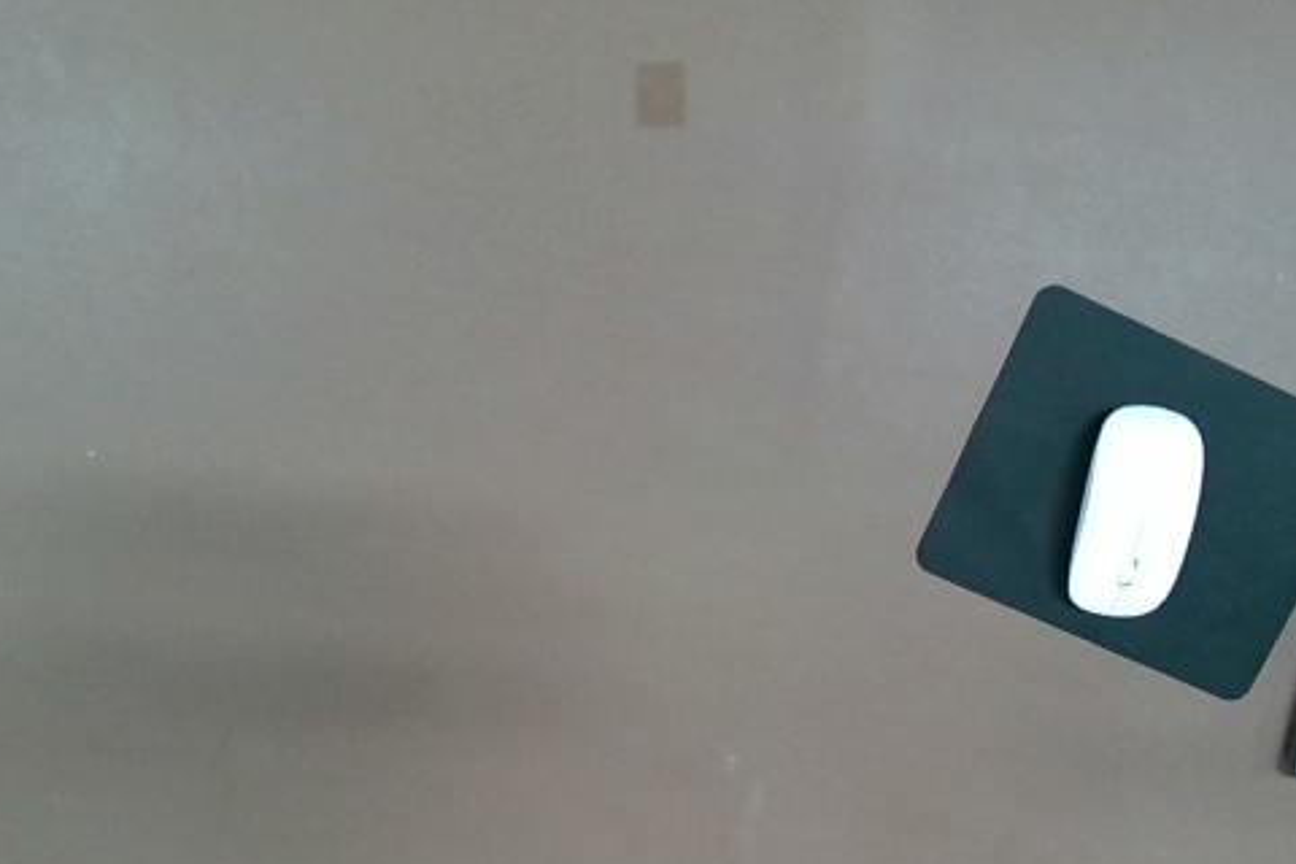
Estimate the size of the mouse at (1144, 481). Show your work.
Physical span ≈ 11.2 cm
Opposite edges: (1115, 616), (1161, 407)
Span in pixels = √((1161 − 1115)² + (616 − 407)²) = 214 px
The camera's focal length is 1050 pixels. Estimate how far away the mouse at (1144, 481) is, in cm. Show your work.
Distance = focal length × physical span / span in pixels = 1050 × 11.2 / 214 = 55.0 cm
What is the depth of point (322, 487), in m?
0.55
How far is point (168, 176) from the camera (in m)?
0.52
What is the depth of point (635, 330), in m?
0.54
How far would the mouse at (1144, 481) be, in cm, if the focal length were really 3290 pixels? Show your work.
Distance = focal length × physical span / span in pixels = 3290 × 11.2 / 214 = 172.2 cm
